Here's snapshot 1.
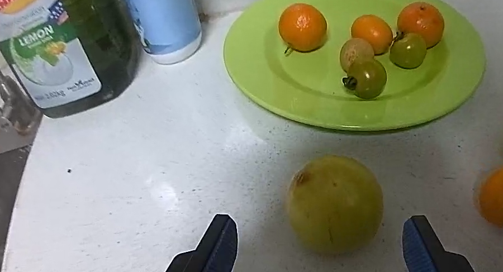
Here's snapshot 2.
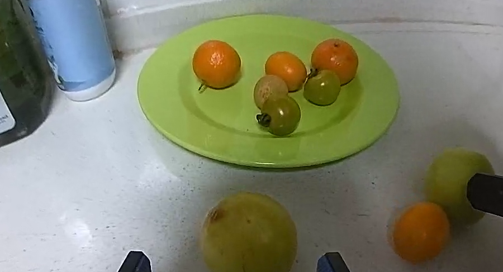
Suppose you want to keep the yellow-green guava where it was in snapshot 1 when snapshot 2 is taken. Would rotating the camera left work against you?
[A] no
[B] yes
A
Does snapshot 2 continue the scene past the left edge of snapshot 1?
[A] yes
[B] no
B
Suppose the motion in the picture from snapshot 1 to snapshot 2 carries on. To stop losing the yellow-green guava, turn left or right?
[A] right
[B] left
B
